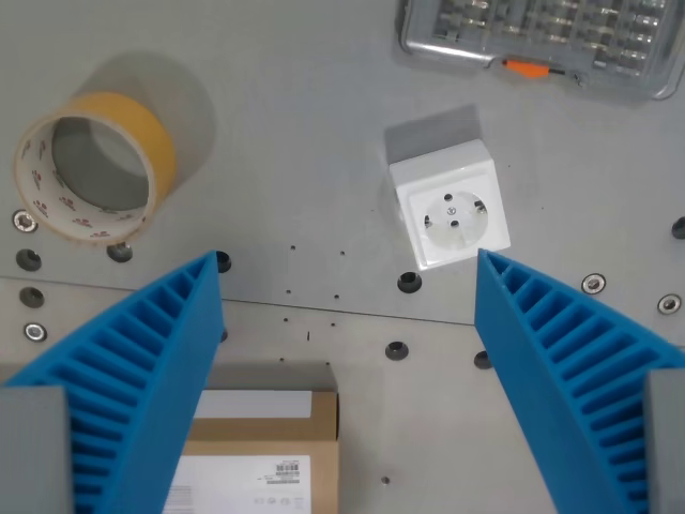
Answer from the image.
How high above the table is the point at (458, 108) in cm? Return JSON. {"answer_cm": 0.0}
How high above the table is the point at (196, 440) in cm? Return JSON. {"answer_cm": 6.0}
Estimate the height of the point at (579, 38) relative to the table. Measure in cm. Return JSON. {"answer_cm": 2.0}
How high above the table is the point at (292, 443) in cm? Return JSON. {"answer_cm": 6.3}
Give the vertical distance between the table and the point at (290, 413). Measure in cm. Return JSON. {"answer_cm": 3.3}
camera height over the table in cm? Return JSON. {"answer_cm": 42.3}
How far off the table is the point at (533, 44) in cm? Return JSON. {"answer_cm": 1.9}
